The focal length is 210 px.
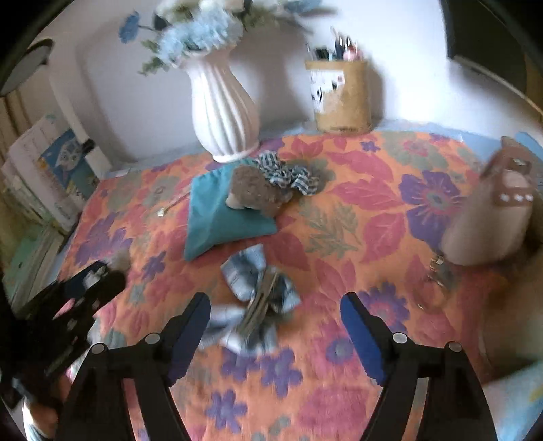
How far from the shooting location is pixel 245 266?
0.15m

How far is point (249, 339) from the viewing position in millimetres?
120

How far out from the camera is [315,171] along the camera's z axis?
0.23 m

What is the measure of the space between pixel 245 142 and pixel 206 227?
0.14 metres

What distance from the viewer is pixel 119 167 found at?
37.8 cm

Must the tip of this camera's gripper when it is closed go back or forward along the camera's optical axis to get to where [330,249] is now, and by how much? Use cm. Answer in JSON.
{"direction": "forward", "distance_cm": 3.3}

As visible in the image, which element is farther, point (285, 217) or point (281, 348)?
point (285, 217)

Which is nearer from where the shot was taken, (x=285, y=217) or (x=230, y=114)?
(x=285, y=217)

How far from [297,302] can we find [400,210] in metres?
0.13

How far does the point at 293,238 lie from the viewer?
0.579ft

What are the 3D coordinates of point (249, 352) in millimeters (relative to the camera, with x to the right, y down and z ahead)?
(-15, 74, 123)

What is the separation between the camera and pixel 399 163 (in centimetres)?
20.9

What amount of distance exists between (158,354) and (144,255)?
0.18 m

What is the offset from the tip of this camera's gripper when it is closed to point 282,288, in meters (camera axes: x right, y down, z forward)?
(0.005, -0.004, 0.012)

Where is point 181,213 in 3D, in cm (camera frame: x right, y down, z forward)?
(-11.0, -3.3, 23.3)

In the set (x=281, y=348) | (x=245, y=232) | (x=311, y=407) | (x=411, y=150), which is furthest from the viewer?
(x=411, y=150)

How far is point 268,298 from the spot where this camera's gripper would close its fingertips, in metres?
0.009

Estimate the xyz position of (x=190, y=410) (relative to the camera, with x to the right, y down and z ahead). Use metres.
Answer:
(-0.058, 0.120, 0.102)

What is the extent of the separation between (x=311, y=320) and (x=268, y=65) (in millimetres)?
365

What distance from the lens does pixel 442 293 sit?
0.11 metres

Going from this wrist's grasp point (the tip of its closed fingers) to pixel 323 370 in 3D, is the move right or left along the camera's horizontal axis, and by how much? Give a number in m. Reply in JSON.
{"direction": "right", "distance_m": 0.030}

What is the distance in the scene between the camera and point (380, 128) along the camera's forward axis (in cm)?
27.0

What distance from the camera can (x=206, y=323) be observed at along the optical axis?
0.10m

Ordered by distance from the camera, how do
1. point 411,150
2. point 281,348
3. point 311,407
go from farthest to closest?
1. point 411,150
2. point 281,348
3. point 311,407

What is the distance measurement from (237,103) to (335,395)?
30.4cm

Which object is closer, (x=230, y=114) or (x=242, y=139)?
(x=230, y=114)

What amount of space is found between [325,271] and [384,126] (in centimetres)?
28.8
